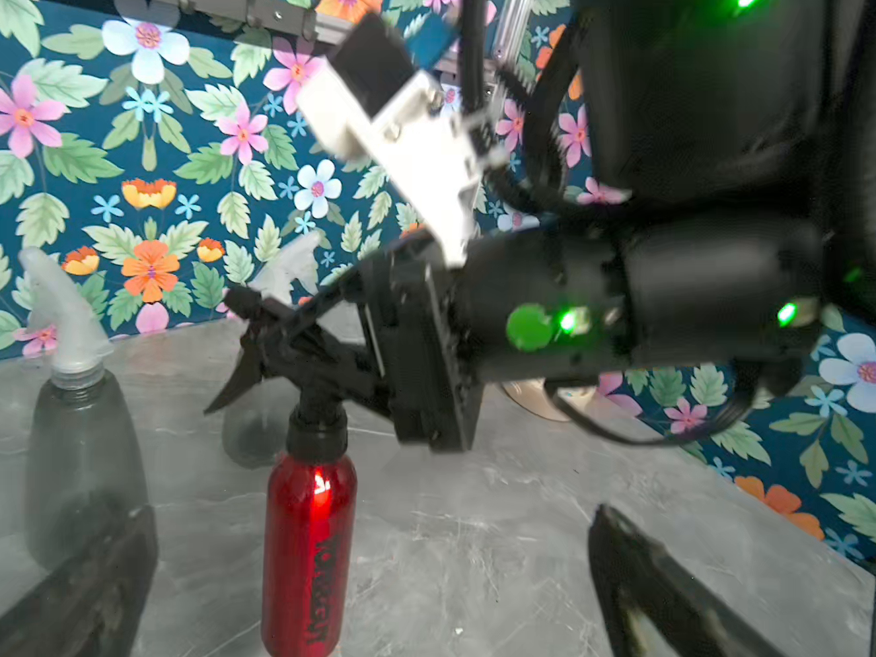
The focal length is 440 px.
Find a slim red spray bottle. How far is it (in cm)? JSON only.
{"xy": [306, 552], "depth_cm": 21.8}
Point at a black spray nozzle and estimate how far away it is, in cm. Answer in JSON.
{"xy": [287, 354], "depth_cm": 20.2}
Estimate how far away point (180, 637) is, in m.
0.311
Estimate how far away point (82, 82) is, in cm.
46.9
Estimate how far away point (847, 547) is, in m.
0.537
